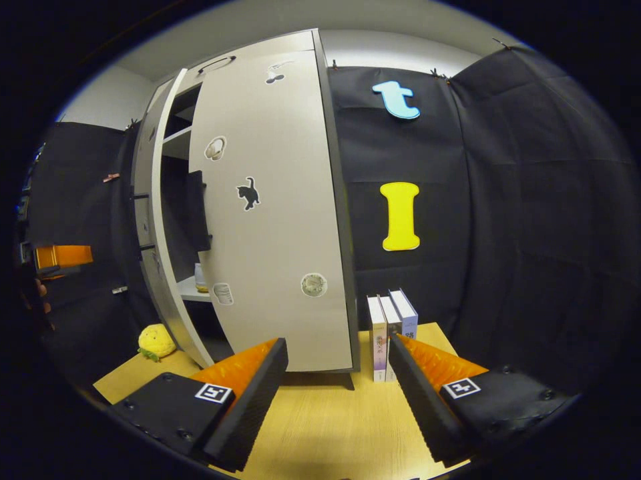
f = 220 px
Q: What's the depth to the spot at pixel (x=481, y=229)? Round it. Reply in plain English.
A: The spot at pixel (x=481, y=229) is at a depth of 73 centimeters.
Q: What's the z-distance of the spot at pixel (x=386, y=147) from the camera? Round it. Reply in plain English.
A: From the lens, the spot at pixel (x=386, y=147) is about 72 centimeters away.
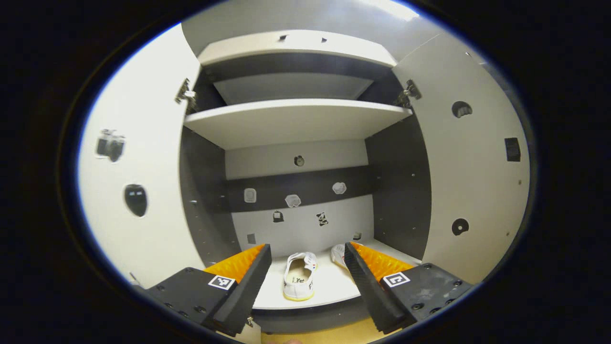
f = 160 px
Q: What's the depth to the spot at pixel (x=381, y=249)? Round it. Reply in plain English.
A: The spot at pixel (x=381, y=249) is at a depth of 40 centimeters.
Q: What's the z-distance of the spot at pixel (x=372, y=134) from the camera? Round it. Reply in plain English.
A: From the lens, the spot at pixel (x=372, y=134) is about 48 centimeters away.
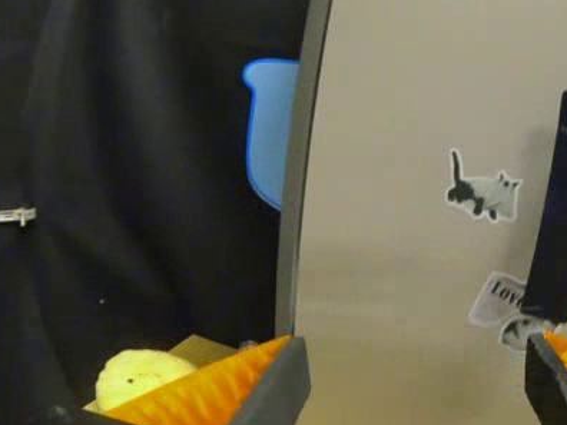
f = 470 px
Q: What's the depth to the spot at pixel (x=186, y=15)? Round it. Reply in plain English.
A: The spot at pixel (x=186, y=15) is at a depth of 82 centimeters.
Q: What's the z-distance of the spot at pixel (x=166, y=140) from the camera? Round it. Reply in plain English.
A: From the lens, the spot at pixel (x=166, y=140) is about 88 centimeters away.
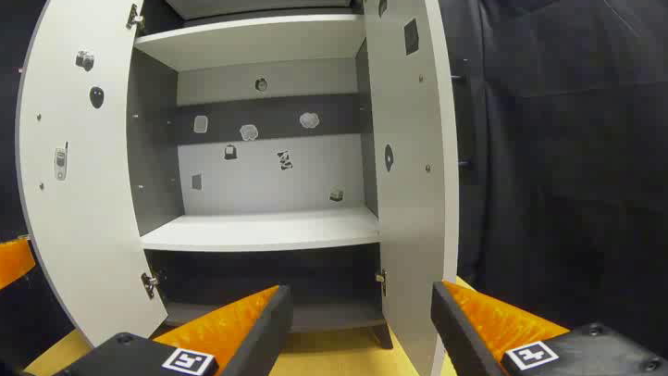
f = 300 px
Q: What's the depth to the spot at pixel (x=236, y=87)? Round it. Reply in plain English.
A: The spot at pixel (x=236, y=87) is at a depth of 71 centimeters.
Q: What's the z-distance of the spot at pixel (x=398, y=187) from the camera? Round it. Reply in plain English.
A: From the lens, the spot at pixel (x=398, y=187) is about 38 centimeters away.
